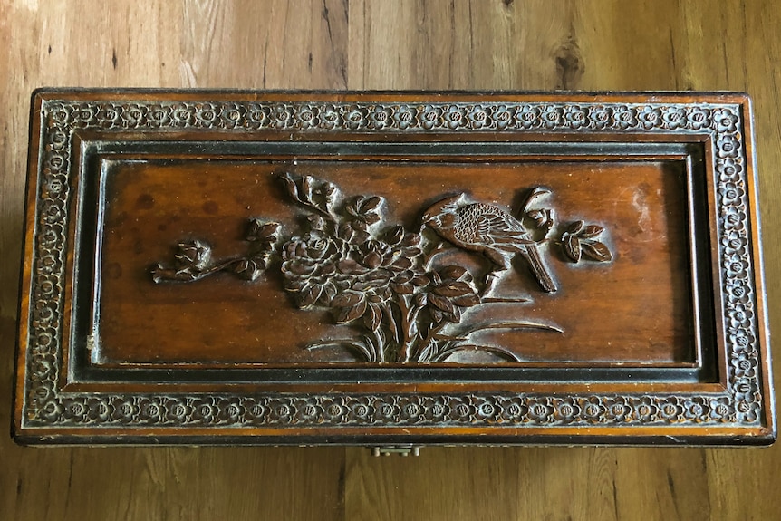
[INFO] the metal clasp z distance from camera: 34 in
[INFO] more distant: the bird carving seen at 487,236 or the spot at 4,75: the spot at 4,75
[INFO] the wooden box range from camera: 32 in
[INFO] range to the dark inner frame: 32 in
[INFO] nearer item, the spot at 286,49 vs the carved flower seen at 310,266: the carved flower seen at 310,266
